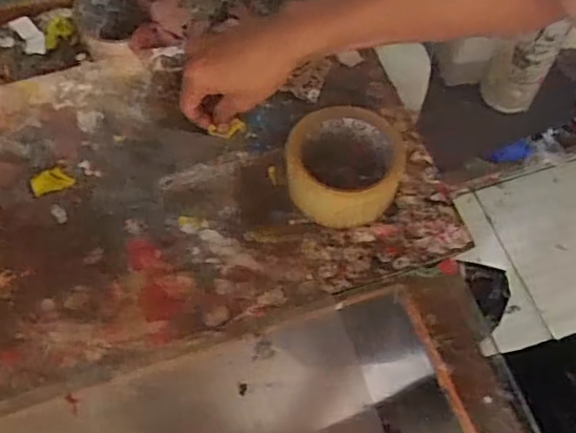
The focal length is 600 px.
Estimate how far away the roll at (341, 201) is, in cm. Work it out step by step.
Opposite edges: (344, 105), (344, 228)
Real size ≈ 11.0 cm
Size in pixels = 228 − 105 = 123 px
Distance from the camera = focal length × real size / size in pixels = 600 × 11.0 / 123 = 53.7 cm
